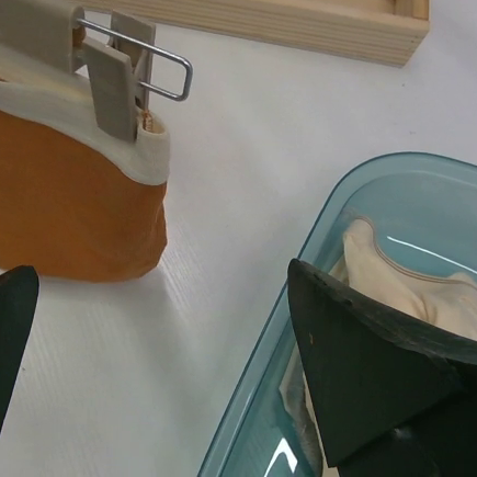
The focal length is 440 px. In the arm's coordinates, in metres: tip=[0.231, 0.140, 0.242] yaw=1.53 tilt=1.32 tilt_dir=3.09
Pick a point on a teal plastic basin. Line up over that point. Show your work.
Teal plastic basin: pixel (427, 199)
Spot straight below the gripper: (163, 360)
Error right in the picture ≈ 0.210 m
Error up in the picture ≈ 0.112 m
Picture right, in the arm's axes = (cos(yaw), sin(yaw)) = (cos(1.53), sin(1.53)) = (0.041, 0.999)
Picture up, in the arm's axes = (-sin(yaw), cos(yaw)) = (-0.999, 0.041)
Move = error right × picture right + error up × picture up = 0.210 × (0.041, 0.999) + 0.112 × (-0.999, 0.041) = (-0.103, 0.214) m
New position = tip + move = (0.231, 0.140) + (-0.103, 0.214) = (0.128, 0.354) m
Length of the move = √((-0.103)² + 0.214²) = 0.237 m
Lined up already (within 0.02 m)? 0.237 ≥ 0.02, so no
